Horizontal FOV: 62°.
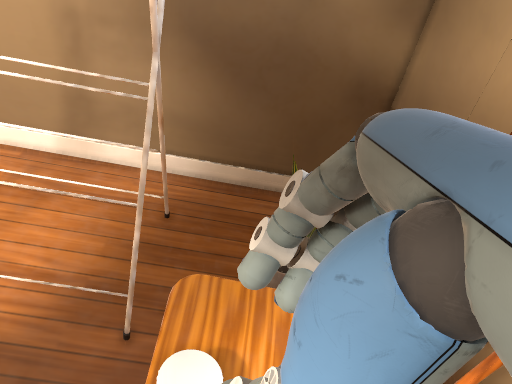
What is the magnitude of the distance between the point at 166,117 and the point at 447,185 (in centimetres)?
150.0

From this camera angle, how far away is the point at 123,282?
1.244 meters

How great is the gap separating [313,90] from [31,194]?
1.029 m

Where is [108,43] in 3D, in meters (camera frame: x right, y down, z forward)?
(-0.481, -0.484, 1.387)

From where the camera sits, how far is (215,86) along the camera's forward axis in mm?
1458

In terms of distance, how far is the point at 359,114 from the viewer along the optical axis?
4.899 feet

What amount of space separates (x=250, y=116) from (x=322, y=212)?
1.311m

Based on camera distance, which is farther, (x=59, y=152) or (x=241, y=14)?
(x=59, y=152)

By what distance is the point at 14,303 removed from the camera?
113.2cm

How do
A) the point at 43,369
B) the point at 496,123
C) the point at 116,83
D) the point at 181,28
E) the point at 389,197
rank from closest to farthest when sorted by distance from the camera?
the point at 389,197 → the point at 496,123 → the point at 43,369 → the point at 181,28 → the point at 116,83

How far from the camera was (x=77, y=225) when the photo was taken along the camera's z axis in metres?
1.385

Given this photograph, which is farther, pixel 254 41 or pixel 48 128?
pixel 48 128

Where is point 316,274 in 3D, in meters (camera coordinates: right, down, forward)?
(0.019, 0.026, 0.133)

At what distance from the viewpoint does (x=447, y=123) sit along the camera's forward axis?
141mm

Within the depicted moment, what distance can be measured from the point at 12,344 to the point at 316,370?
115.2 cm

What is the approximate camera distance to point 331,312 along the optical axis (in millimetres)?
122

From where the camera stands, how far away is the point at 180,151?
1630 millimetres

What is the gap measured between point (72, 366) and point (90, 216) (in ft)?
1.753

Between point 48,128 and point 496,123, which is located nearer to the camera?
point 496,123

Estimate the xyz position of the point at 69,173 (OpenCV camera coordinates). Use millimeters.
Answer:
(-692, -69, 1577)

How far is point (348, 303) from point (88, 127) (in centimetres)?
162.9

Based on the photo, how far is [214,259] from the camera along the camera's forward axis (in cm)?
137.4

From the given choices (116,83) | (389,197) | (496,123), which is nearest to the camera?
(389,197)
